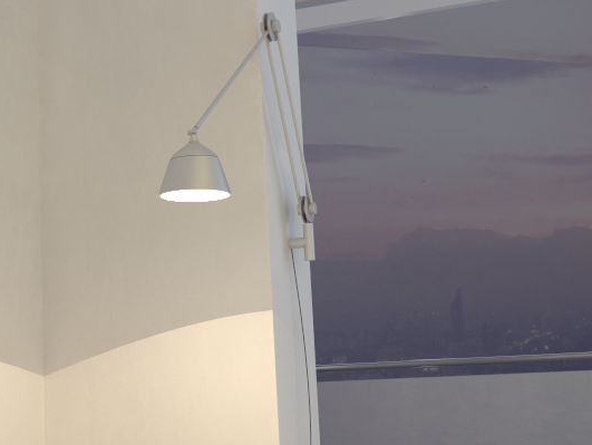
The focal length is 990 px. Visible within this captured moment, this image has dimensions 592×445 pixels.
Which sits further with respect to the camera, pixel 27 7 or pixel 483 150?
pixel 483 150

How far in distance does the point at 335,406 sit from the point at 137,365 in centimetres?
376

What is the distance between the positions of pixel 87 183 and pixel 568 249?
8620 mm

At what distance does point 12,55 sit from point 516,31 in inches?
368

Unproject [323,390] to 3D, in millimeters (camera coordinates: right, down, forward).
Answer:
(179, 1085, 6390)

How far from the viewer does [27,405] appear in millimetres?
2750

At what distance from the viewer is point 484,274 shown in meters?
10.3

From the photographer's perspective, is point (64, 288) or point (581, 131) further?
point (581, 131)

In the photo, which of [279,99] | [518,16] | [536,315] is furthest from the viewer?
[518,16]

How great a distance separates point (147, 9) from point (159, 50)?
0.44 feet

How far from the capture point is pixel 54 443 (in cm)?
280

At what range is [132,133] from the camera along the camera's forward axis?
2.83m

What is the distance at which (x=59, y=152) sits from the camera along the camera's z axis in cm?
290

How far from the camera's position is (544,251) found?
10599mm

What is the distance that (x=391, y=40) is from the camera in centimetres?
1077

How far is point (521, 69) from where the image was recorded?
10.8 meters

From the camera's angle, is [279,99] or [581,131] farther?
[581,131]

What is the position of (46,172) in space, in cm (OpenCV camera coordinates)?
(-74, -15, 291)

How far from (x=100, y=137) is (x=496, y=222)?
26.3 ft

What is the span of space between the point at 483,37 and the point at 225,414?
9246 millimetres

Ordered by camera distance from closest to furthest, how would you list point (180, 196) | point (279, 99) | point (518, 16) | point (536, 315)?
point (180, 196)
point (279, 99)
point (536, 315)
point (518, 16)

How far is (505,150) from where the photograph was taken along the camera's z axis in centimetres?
1060

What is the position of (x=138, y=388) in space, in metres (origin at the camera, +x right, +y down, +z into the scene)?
(-0.44, 0.46, 2.74)
